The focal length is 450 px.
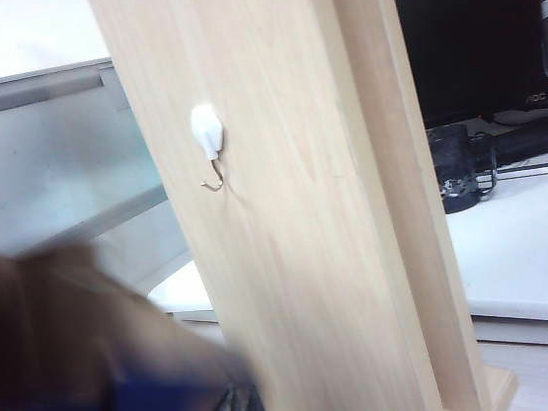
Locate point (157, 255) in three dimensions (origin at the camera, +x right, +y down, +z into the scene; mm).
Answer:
(-249, 107, 963)

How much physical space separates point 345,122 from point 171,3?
0.445 feet

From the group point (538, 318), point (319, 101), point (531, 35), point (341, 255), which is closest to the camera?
point (319, 101)

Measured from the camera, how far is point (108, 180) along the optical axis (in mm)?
904

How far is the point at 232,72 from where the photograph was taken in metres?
0.26

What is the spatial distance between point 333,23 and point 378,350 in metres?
0.18

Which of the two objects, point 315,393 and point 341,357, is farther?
point 315,393

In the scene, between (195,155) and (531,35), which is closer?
(195,155)

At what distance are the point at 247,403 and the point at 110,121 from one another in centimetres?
92.1

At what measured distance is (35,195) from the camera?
31.52 inches

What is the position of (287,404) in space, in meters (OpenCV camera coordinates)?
(0.011, 0.161, 0.361)

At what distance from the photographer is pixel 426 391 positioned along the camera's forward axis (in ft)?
0.86

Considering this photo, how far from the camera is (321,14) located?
21.1 centimetres

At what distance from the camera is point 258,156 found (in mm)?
272

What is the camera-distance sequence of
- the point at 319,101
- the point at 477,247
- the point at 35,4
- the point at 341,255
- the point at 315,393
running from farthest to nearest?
1. the point at 35,4
2. the point at 477,247
3. the point at 315,393
4. the point at 341,255
5. the point at 319,101

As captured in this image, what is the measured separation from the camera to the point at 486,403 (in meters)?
0.32

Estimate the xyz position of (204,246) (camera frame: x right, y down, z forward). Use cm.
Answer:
(-5.5, 3.3, 35.9)

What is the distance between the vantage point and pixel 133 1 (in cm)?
29.8

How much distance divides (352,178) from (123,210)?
0.77 meters

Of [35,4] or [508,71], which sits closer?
[508,71]

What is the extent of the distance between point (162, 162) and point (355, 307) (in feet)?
0.62

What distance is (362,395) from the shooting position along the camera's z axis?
291 millimetres

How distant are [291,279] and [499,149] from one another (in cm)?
50.8
